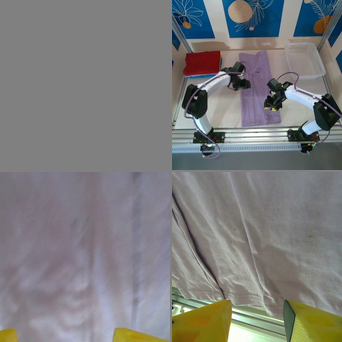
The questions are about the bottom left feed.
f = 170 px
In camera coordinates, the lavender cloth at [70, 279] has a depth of 0.17 m.
